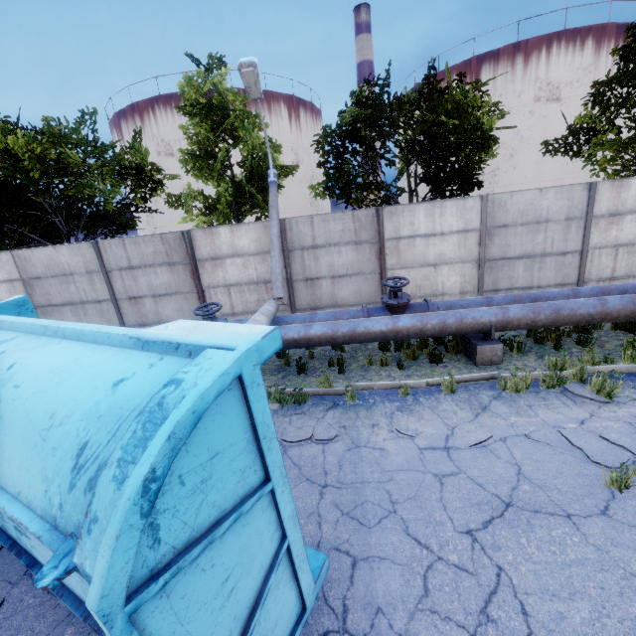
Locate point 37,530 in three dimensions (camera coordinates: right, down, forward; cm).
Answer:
(-168, 127, 190)

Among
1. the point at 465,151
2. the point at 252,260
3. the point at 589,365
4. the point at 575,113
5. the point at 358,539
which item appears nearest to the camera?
the point at 358,539

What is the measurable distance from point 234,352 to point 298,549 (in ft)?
6.53

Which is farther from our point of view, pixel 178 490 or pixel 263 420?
pixel 263 420

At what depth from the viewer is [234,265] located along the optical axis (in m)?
9.93

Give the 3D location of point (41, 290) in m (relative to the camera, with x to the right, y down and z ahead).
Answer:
(-9.06, -0.89, 10.41)

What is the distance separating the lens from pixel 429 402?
241 inches

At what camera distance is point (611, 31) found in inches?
2212

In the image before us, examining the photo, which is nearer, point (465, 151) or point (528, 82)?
point (465, 151)

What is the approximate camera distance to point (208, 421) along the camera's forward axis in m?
1.88

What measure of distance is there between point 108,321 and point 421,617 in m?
11.4

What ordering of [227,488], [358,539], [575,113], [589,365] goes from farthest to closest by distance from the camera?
[575,113], [589,365], [358,539], [227,488]

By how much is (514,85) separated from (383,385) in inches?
3132

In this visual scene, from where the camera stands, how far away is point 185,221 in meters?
14.9

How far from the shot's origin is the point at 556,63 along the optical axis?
58000 millimetres

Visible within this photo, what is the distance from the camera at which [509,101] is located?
61906mm

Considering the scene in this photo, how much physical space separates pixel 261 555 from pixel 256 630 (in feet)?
1.84

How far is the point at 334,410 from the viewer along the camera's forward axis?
6.23m

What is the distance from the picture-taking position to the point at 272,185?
941 cm

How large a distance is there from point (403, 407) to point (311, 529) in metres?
2.90

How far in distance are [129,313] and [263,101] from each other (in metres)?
73.0

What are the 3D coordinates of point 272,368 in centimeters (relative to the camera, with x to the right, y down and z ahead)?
(-119, 133, 840)

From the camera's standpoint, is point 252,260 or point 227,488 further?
point 252,260
